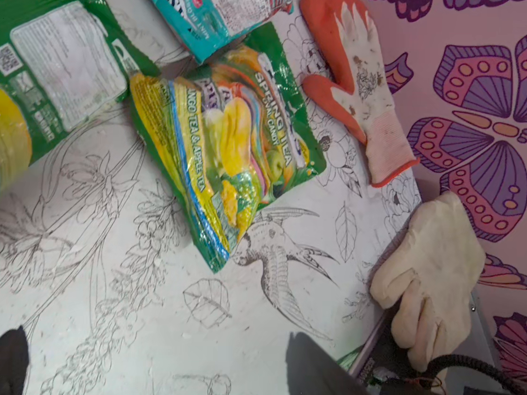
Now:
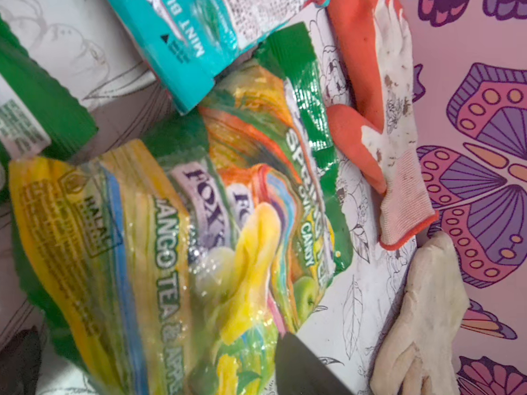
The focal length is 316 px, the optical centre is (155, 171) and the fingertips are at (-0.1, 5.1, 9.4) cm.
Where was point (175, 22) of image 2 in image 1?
[194, 23]
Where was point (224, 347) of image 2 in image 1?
[226, 175]
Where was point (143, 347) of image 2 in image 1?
[183, 144]
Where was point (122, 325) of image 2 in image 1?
[175, 135]
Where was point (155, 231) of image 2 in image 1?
[187, 97]
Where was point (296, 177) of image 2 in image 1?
[261, 93]
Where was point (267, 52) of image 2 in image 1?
[250, 39]
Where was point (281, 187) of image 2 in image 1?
[250, 94]
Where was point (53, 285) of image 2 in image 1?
[147, 122]
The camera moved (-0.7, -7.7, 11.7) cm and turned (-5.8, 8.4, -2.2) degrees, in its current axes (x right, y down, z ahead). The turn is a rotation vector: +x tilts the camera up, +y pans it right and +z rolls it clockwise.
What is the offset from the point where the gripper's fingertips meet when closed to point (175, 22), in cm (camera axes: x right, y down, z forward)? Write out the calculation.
In image 1: (194, 23)
Lens distortion: small, but non-square pixels can throw off triangulation
Depth by eye ≈ 10.7 cm
Right of the camera ≈ 0.7 cm
Down from the camera ≈ -4.7 cm
From the fingertips = (right, down, depth) - fingertips = (0.7, -4.7, 10.7) - (-0.1, 5.1, 9.4) = (0.8, -9.8, 1.3) cm
Is that point where the fingertips would close? no
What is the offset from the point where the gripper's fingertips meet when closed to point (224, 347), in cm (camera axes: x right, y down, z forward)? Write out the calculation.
In image 1: (226, 175)
Lens distortion: small
With the camera's turn undone = (226, 175) rotated by (5.8, -8.4, 2.2) degrees = (179, 145)
Parallax in y = 145 - 347 = -202 px
Pixels from centre = 145 - 171 = -26 px
Depth = (focal length · move down - pixels from centre · move ahead) / parallax = (316 · (-7.7) - (-26) · 11.7) / (-202) = (-2433.2 - (-304.2)) / (-202) = -2129 / (-202) = 10.5 cm
Right of the camera ≈ 2.3 cm
Down from the camera ≈ 5.5 cm
From the fingertips = (right, down, depth) - fingertips = (2.3, 5.5, 10.5) - (-0.1, 5.1, 9.4) = (2.4, 0.4, 1.1) cm
Is that point where the fingertips would close? maybe
